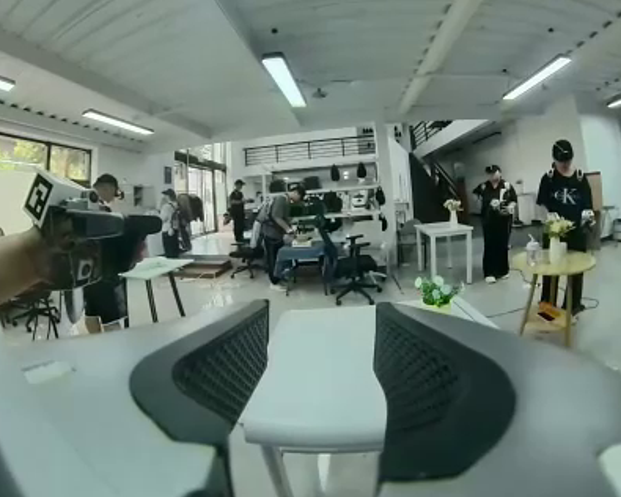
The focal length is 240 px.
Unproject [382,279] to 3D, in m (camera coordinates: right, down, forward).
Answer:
(1.051, 0.473, 3.485)

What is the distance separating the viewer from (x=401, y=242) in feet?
13.15

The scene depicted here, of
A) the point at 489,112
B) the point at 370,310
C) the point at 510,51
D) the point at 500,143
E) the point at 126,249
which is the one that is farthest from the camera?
the point at 500,143

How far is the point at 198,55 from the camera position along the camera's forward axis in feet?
5.86

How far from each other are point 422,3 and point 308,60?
4.454ft

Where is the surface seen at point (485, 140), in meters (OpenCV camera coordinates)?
(4.060, -2.275, 4.308)

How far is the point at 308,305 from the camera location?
117.24 inches

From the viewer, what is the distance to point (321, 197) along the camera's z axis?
400.3cm

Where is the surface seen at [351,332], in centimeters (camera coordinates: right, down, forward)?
(15.0, 31.9, 90.2)

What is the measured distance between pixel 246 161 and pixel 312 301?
3.17 metres

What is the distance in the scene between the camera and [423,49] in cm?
186.5

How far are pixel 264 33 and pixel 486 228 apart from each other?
11.336 feet

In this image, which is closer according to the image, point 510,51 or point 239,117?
point 510,51

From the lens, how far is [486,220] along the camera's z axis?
8.766ft

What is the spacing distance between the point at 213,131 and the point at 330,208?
280.7 cm

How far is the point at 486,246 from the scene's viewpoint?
9.176 feet

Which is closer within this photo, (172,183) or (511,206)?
(511,206)

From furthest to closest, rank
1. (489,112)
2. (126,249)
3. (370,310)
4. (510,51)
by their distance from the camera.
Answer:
(489,112) > (510,51) > (370,310) > (126,249)

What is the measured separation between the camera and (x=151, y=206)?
15.528 ft

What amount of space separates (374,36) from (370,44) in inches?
5.58

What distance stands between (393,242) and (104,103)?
4.90 m

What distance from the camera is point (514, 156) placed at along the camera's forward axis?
375.9cm

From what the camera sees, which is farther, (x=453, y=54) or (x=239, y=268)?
(x=239, y=268)
